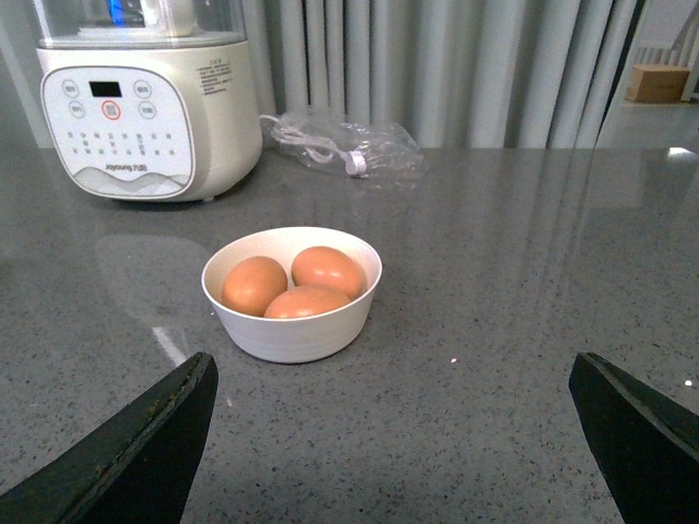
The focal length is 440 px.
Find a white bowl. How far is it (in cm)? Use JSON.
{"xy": [289, 341], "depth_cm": 25.2}
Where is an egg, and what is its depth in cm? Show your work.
Position in the image: (319, 264)
Endpoints: (293, 260), (364, 279)
Size in the image = √((364 − 293)² + (279 − 260)²) = 73 px
Physical size ≈ 5.4 cm
Depth = focal length × physical size ÷ size in the image = 440 × 5.4 ÷ 73 = 32.5 cm
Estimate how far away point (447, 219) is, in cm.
46.4
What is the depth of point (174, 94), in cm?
40.4
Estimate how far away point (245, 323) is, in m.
0.25
